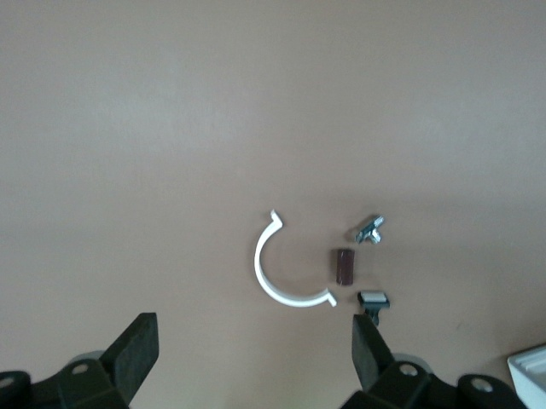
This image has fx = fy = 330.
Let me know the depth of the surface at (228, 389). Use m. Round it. Approximately 0.64 metres.
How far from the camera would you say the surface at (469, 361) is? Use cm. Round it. Maybe 63 centimetres.
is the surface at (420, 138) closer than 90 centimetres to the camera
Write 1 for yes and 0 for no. 1
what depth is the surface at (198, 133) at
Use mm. Around 555 millimetres.
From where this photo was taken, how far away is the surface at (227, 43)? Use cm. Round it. Around 53 centimetres.
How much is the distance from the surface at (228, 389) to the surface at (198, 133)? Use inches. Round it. Roughly 19 inches.
